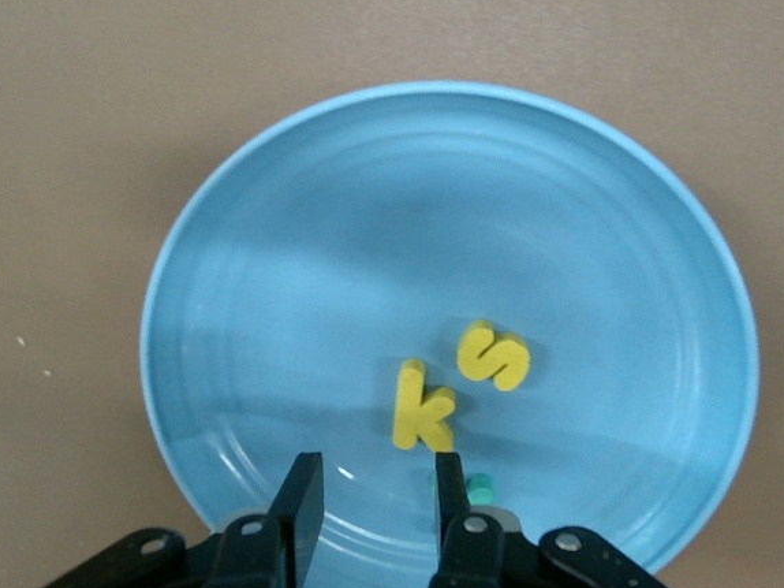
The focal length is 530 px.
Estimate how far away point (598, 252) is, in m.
0.169
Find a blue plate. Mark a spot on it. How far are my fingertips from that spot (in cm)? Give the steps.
Where the fingertips would meet: pixel (376, 482), depth ≈ 16.4 cm
Blue plate: pixel (400, 214), depth ≈ 17.3 cm
Ahead = object depth - fingertip depth = 17.3 - 16.4 = 0.9 cm
Right of the fingertips ≈ 0.7 cm
Down from the fingertips ≈ -8.4 cm
Total distance = √(ahead² + right² + down²) = √(0.9² + 0.7² + (-8.4)²) = 8.5 cm
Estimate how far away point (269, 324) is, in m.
0.186
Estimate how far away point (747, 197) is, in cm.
16.8
